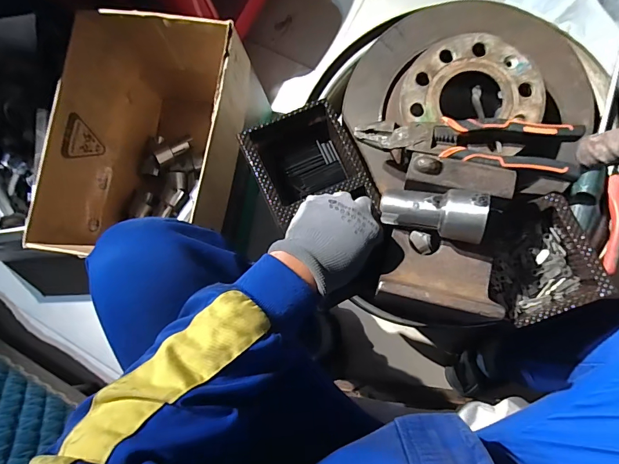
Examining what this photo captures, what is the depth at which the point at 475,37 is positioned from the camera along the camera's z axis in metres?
0.413

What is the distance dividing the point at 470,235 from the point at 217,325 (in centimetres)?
23.3

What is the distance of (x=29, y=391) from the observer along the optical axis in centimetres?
59.3

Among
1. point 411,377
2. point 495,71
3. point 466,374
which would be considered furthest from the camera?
point 411,377

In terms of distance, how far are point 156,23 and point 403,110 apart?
416 mm

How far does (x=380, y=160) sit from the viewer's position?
450 mm

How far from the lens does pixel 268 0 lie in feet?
2.728

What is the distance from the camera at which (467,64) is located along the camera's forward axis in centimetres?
41.1

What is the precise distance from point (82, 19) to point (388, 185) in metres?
0.515

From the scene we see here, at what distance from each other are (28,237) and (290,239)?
0.442m

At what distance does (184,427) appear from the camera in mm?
248

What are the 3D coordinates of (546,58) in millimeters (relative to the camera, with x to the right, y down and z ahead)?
(263, -190, 432)

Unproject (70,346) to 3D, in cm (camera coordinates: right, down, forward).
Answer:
(-51.4, 24.9, 80.5)

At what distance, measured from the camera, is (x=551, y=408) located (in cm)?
38.4

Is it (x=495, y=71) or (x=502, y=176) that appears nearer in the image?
(x=502, y=176)

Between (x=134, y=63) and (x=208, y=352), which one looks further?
(x=134, y=63)

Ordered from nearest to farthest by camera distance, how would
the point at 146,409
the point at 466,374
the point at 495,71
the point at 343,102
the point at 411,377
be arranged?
the point at 146,409, the point at 495,71, the point at 343,102, the point at 466,374, the point at 411,377

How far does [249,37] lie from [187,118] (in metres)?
0.212

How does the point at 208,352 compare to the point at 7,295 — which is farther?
the point at 7,295

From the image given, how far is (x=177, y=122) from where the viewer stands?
0.813 metres

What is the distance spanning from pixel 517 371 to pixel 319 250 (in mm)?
434

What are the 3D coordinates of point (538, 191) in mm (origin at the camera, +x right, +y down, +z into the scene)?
(252, -43, 416)

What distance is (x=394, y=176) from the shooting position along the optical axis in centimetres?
44.1
